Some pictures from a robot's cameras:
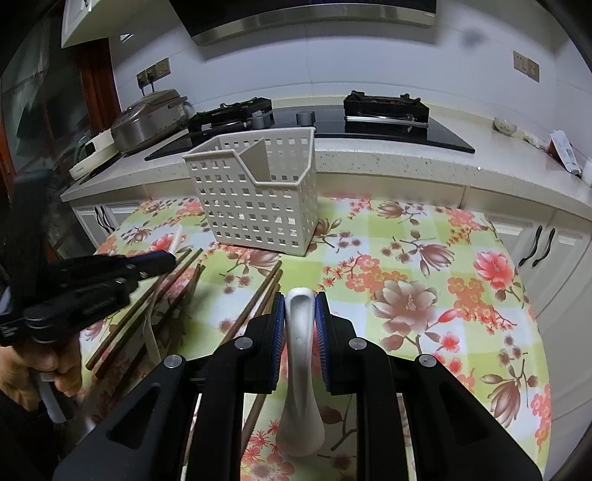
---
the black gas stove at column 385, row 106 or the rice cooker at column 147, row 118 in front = The black gas stove
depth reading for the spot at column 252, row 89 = 31.1 inches
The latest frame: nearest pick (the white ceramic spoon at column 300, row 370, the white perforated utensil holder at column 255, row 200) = The white ceramic spoon
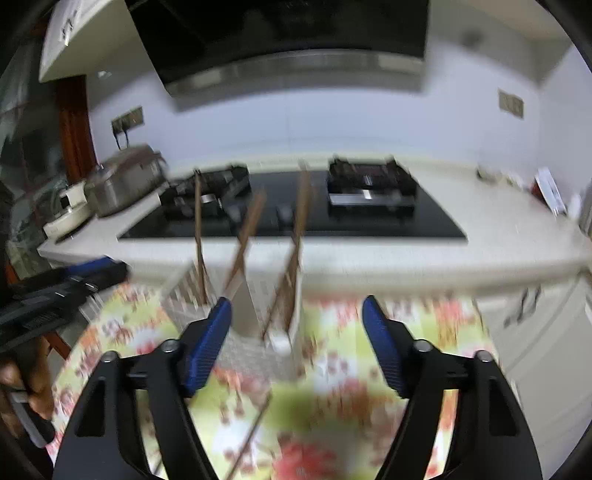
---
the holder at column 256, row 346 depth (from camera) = 8.1 inches
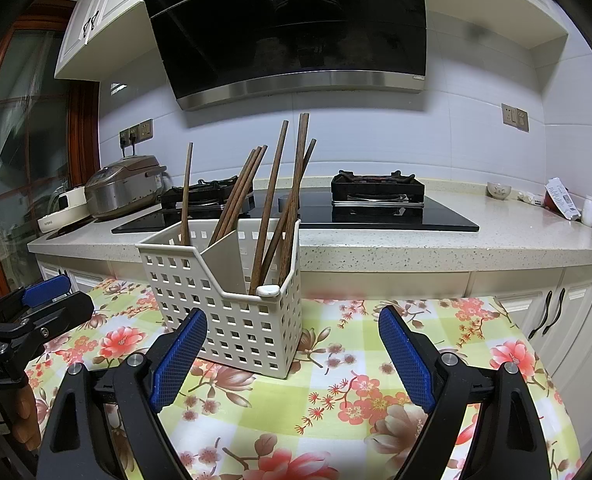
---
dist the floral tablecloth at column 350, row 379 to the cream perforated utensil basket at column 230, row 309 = 5.6 inches
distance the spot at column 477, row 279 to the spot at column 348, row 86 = 27.7 inches
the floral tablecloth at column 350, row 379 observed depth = 8.3 inches
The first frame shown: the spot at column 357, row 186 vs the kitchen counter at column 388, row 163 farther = The spot at column 357, row 186
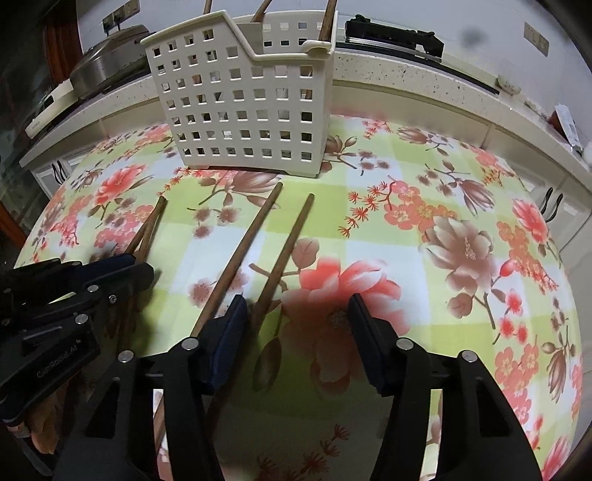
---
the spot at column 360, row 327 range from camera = 3.8 inches
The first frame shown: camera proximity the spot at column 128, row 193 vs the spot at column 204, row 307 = The spot at column 204, row 307
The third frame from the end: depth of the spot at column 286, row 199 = 21.0 inches
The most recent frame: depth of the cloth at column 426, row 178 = 7.9 inches
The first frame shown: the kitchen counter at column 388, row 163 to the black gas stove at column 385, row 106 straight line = 9.5 inches
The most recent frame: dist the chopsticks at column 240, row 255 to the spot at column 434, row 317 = 5.3 inches
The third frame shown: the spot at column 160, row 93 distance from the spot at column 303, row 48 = 28.1 inches
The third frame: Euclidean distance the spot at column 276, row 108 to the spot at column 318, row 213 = 23.0 inches
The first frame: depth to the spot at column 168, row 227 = 15.7 inches
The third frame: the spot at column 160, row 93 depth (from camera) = 33.0 inches
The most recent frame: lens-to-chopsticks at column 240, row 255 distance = 5.9 inches
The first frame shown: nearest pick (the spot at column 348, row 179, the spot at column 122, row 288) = The spot at column 122, row 288
